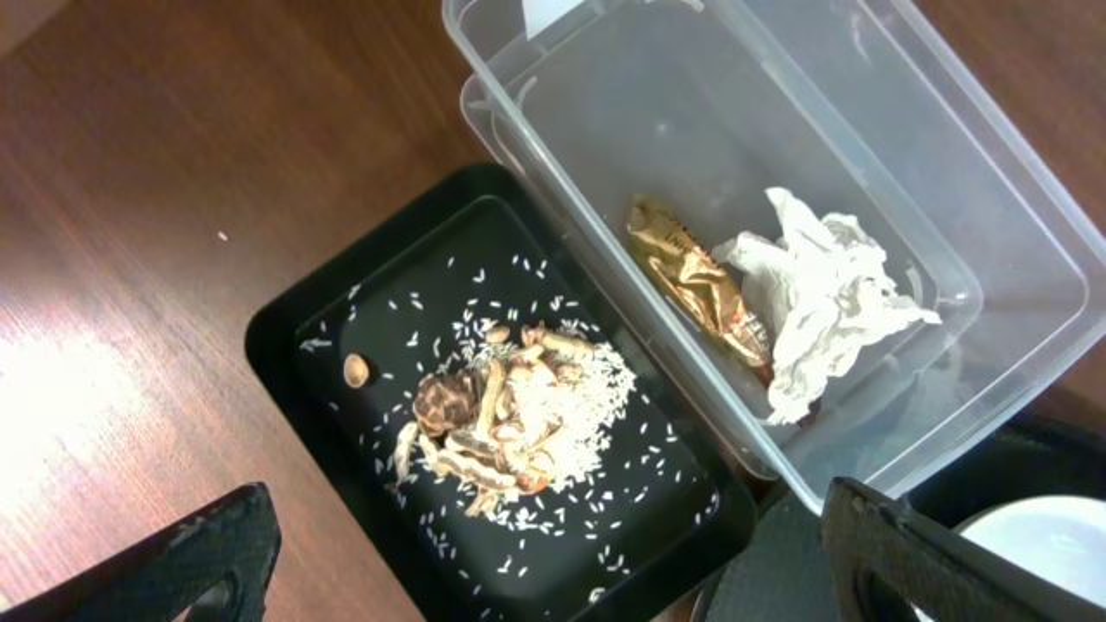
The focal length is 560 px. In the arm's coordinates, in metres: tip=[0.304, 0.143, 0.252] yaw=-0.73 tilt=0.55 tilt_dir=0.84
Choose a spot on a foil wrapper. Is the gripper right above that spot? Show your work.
Foil wrapper: pixel (674, 260)
Where the gripper would land: (552, 406)
Offset right in the image ≈ 0.072 m
Offset up in the image ≈ 0.087 m
Image right, in the arm's axes = (cos(yaw), sin(yaw)) = (cos(-0.73), sin(-0.73)) = (0.745, -0.667)
Image up, in the arm's axes = (-sin(yaw), cos(yaw)) = (0.667, 0.745)
Move = offset right × image right + offset up × image up = 0.072 × (0.745, -0.667) + 0.087 × (0.667, 0.745) = (0.112, 0.017) m
Target = tip + move = (0.304, 0.143) + (0.112, 0.017) = (0.416, 0.160) m
Distance to move = √(0.112² + 0.017²) = 0.113 m
Lined up (within 0.02 m)? 0.113 ≥ 0.02, so no
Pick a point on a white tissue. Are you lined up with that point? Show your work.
White tissue: pixel (832, 308)
Where the gripper would land: (552, 406)
Offset right in the image ≈ 0.155 m
Offset up in the image ≈ 0.057 m
Image right, in the arm's axes = (cos(yaw), sin(yaw)) = (cos(-0.73), sin(-0.73)) = (0.745, -0.667)
Image up, in the arm's axes = (-sin(yaw), cos(yaw)) = (0.667, 0.745)
Move = offset right × image right + offset up × image up = 0.155 × (0.745, -0.667) + 0.057 × (0.667, 0.745) = (0.153, -0.061) m
Target = tip + move = (0.304, 0.143) + (0.153, -0.061) = (0.457, 0.082) m
Distance to move = √(0.153² + (-0.061)²) = 0.165 m
Lined up (within 0.02 m)? 0.165 ≥ 0.02, so no
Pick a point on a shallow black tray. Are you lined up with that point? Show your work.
Shallow black tray: pixel (470, 230)
Where the gripper would land: (552, 406)
Offset right in the image ≈ -0.053 m
Offset up in the image ≈ 0.111 m
Image right, in the arm's axes = (cos(yaw), sin(yaw)) = (cos(-0.73), sin(-0.73)) = (0.745, -0.667)
Image up, in the arm's axes = (-sin(yaw), cos(yaw)) = (0.667, 0.745)
Move = offset right × image right + offset up × image up = -0.053 × (0.745, -0.667) + 0.111 × (0.667, 0.745) = (0.035, 0.118) m
Target = tip + move = (0.304, 0.143) + (0.035, 0.118) = (0.339, 0.261) m
Distance to move = √(0.035² + 0.118²) = 0.123 m
Lined up (within 0.02 m)? 0.123 ≥ 0.02, so no
